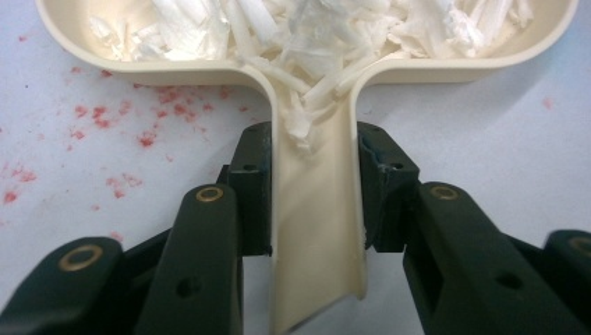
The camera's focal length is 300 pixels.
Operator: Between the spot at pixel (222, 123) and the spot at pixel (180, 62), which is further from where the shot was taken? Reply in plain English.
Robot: Of the pair the spot at pixel (180, 62) and the spot at pixel (222, 123), the one farther out is the spot at pixel (222, 123).
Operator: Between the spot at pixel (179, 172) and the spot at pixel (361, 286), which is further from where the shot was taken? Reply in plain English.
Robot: Of the pair the spot at pixel (361, 286) and the spot at pixel (179, 172), the one farther out is the spot at pixel (179, 172).
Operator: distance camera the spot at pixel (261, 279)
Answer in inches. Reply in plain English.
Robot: The distance from the camera to the spot at pixel (261, 279) is 4.2 inches.
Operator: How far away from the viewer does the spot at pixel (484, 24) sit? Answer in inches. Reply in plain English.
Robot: From the lens, the spot at pixel (484, 24) is about 4.0 inches away.
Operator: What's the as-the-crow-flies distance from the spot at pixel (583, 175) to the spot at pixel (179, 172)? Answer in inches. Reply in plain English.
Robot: From the spot at pixel (583, 175) to the spot at pixel (179, 172) it is 5.9 inches.
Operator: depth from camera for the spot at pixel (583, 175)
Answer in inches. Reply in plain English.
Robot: The camera's distance to the spot at pixel (583, 175) comes out to 4.4 inches.
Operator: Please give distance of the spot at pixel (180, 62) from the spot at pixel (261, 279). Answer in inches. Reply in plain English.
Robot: Measured in 3D, the distance from the spot at pixel (180, 62) to the spot at pixel (261, 279) is 2.9 inches.
